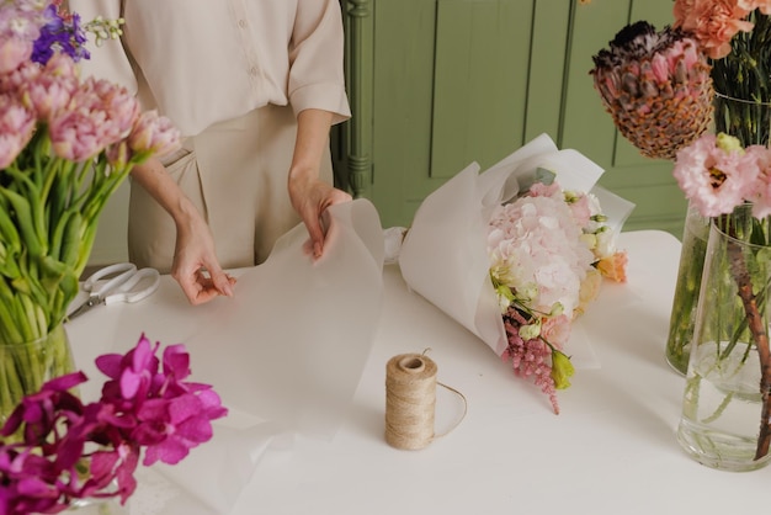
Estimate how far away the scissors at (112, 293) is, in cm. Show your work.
Opposite edges: (68, 312), (157, 288)
Real size parallel to the image plane: about 14.3 cm
Apparent size = sqrt((157 - 68)^2 + (312 - 288)^2) = 92 px
Focal length: about 910 px
Depth = focal length * real size / apparent size = 910 * 14.3 / 92 = 141.4 cm
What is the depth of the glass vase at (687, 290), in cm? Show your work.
Opposite edges: (699, 212), (675, 370)
Real size parallel to the image plane: about 21.9 cm
Apparent size = sqrt((699 - 675)^2 + (370 - 212)^2) = 160 px
Depth = focal length * real size / apparent size = 910 * 21.9 / 160 = 124.6 cm
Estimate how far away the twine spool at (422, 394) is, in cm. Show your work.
Opposite edges: (417, 352), (417, 450)
Real size parallel to the image plane: about 11.8 cm
Apparent size = 450 - 352 = 98 px
Depth = focal length * real size / apparent size = 910 * 11.8 / 98 = 109.6 cm
